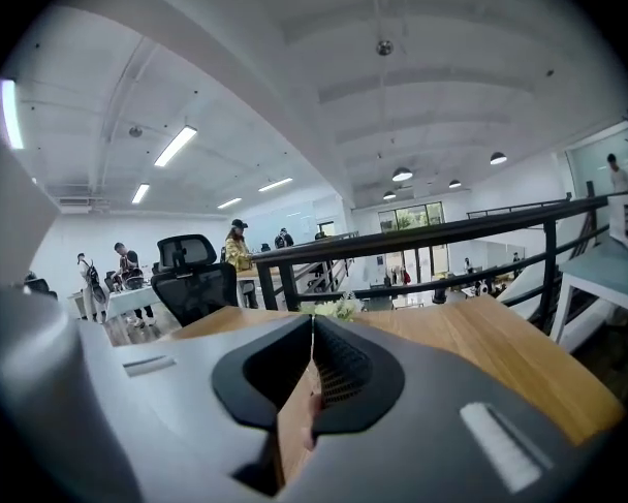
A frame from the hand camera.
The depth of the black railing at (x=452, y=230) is forty-nine centimetres.
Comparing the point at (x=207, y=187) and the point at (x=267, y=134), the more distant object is the point at (x=207, y=187).
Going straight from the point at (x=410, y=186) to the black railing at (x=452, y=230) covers six hundred ninety-eight centimetres.
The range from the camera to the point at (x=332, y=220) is five hundred forty-two centimetres.
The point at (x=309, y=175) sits five hundred twenty-four centimetres from the camera.
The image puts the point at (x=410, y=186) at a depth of five hundred seventy-eight centimetres.
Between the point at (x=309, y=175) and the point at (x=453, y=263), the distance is seven hundred twenty-three centimetres.
